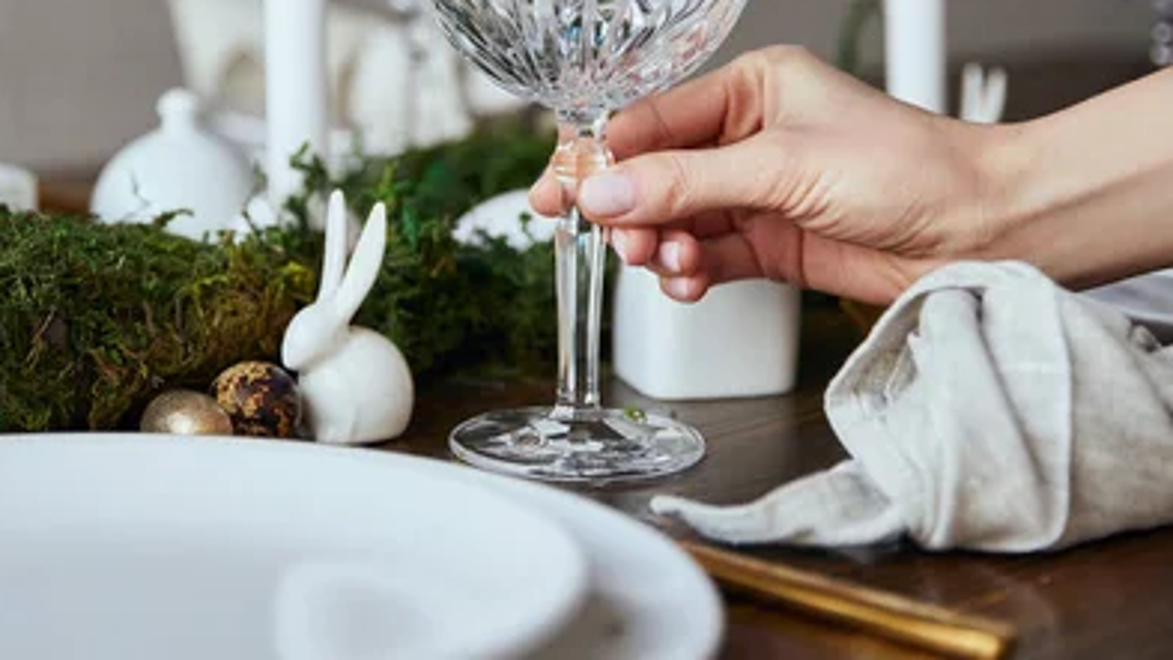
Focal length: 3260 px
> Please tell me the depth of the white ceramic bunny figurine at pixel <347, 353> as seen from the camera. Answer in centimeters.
97.8 cm
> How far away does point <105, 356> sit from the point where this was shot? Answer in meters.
0.959 m
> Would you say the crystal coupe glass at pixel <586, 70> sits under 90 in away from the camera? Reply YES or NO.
YES
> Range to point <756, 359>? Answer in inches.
41.0 in
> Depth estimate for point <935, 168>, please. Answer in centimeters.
102.9 cm
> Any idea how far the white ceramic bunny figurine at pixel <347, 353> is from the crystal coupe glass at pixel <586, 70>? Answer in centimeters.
11.1 cm
